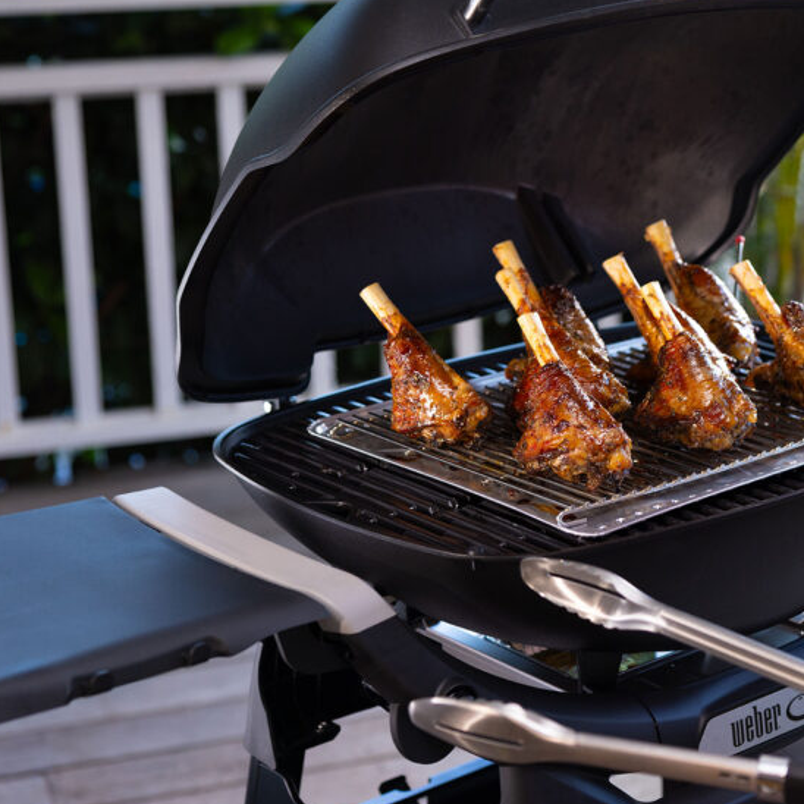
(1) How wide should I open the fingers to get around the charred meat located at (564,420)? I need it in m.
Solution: 0.07m
